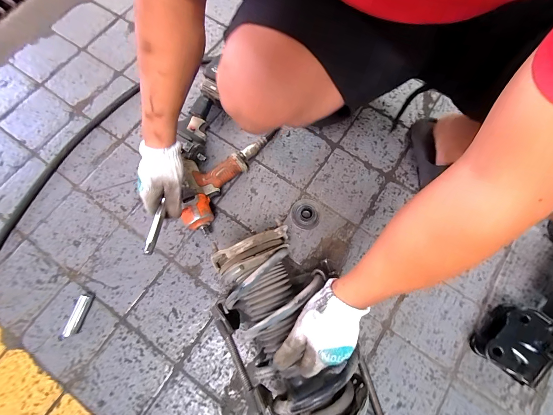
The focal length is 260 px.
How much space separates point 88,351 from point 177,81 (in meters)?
0.57

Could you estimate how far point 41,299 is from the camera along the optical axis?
0.58 metres

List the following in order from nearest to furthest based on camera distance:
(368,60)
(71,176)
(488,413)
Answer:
(368,60), (488,413), (71,176)

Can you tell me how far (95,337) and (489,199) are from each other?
71.3 centimetres

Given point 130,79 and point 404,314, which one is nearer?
point 404,314

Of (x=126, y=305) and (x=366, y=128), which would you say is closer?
(x=126, y=305)

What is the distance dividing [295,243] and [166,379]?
0.38 metres

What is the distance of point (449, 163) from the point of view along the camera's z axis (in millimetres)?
575

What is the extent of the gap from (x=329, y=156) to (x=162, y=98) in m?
0.41

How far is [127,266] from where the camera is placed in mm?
591

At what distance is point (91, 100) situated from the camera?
2.317 feet

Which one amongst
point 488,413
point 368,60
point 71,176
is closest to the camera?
point 368,60

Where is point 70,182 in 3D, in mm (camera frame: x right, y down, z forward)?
(-517, -62, 653)

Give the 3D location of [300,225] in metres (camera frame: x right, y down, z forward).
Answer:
(0.054, 0.041, 0.598)

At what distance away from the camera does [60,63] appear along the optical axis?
0.74 metres

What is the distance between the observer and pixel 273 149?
66.6cm

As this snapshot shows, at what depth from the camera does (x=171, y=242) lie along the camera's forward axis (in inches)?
23.79

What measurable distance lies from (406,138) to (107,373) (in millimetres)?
872

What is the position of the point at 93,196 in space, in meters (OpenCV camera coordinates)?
(-0.449, -0.027, 0.639)

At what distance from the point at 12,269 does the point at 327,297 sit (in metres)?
0.73

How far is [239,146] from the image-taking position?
0.66 m

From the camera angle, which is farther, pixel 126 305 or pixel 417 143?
pixel 417 143

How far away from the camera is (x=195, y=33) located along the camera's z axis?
0.39 metres
